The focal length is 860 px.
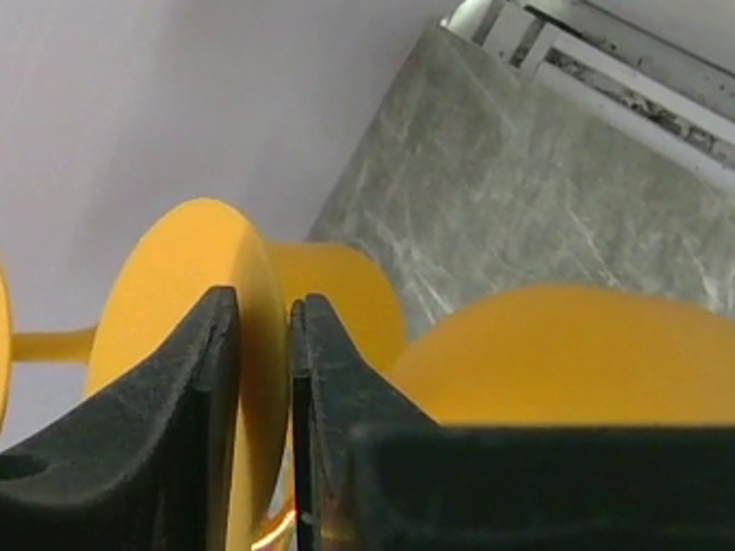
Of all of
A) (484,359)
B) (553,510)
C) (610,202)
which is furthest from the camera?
(610,202)

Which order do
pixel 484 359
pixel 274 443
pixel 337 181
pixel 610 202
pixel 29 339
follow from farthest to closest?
pixel 337 181 → pixel 610 202 → pixel 29 339 → pixel 484 359 → pixel 274 443

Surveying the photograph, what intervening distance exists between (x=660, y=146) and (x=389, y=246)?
0.164m

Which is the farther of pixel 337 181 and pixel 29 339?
pixel 337 181

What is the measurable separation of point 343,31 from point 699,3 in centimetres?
21.8

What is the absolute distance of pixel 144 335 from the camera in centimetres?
17.3

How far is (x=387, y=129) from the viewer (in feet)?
1.696

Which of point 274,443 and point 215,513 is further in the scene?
point 274,443

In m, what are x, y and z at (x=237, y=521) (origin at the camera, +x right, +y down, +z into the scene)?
(-0.021, 0.039, 0.138)

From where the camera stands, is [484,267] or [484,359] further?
[484,267]

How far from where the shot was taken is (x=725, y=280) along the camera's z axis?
1.314ft

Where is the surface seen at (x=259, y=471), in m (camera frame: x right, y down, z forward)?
(-0.017, 0.031, 0.137)

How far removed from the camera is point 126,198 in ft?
1.410

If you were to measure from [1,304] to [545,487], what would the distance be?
203mm

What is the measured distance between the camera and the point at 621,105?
1.454 feet

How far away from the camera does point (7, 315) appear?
0.689ft

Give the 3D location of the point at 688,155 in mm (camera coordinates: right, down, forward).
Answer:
(153, -58, 417)

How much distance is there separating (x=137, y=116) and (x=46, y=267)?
0.093 meters

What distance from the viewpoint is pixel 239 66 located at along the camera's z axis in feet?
1.384

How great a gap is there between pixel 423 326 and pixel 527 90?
14.4 cm

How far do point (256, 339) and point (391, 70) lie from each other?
1.269 feet

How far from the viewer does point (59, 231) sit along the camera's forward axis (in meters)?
0.414

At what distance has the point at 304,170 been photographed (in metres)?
0.509
